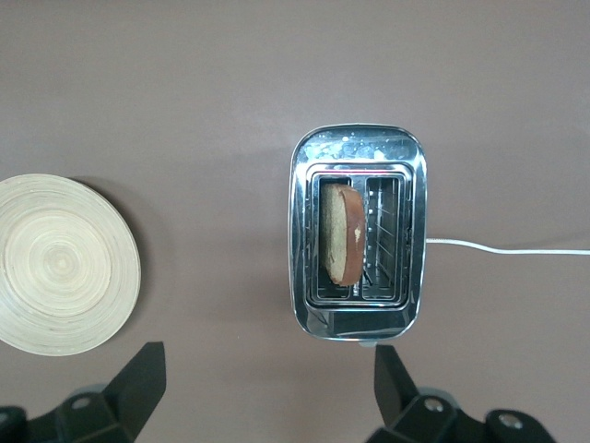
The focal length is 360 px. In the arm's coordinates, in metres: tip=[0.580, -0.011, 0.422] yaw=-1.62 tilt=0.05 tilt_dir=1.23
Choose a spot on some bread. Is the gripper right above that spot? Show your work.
Bread: pixel (343, 233)
Where the gripper would land: (297, 253)
Gap right in the picture ~ 0.049 m
Gap up in the picture ~ 0.027 m
Picture right, in the arm's axes = (cos(yaw), sin(yaw)) = (cos(-1.62), sin(-1.62)) = (-0.049, -0.999)
Picture up, in the arm's axes = (-sin(yaw), cos(yaw)) = (0.999, -0.049)
Move = gap right * picture right + gap up * picture up = 0.049 * (-0.049, -0.999) + 0.027 * (0.999, -0.049) = (0.025, -0.050) m
Goal = tip + move = (0.580, -0.011) + (0.025, -0.050) = (0.605, -0.061) m
Distance to move = sqrt(0.025**2 + (-0.050)**2) = 0.056 m
Lined up (within 0.02 m)? 0.056 >= 0.02, so no
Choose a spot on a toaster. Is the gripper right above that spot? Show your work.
Toaster: pixel (358, 318)
Where the gripper would land: (297, 253)
Gap right in the picture ~ 0.070 m
Gap up in the picture ~ -0.077 m
Picture right, in the arm's axes = (cos(yaw), sin(yaw)) = (cos(-1.62), sin(-1.62)) = (-0.049, -0.999)
Picture up, in the arm's axes = (-sin(yaw), cos(yaw)) = (0.999, -0.049)
Move = gap right * picture right + gap up * picture up = 0.070 * (-0.049, -0.999) + (-0.077) * (0.999, -0.049) = (-0.080, -0.066) m
Goal = tip + move = (0.580, -0.011) + (-0.080, -0.066) = (0.500, -0.077) m
Distance to move = sqrt((-0.080)**2 + (-0.066)**2) = 0.104 m
Lined up (within 0.02 m)? 0.104 >= 0.02, so no
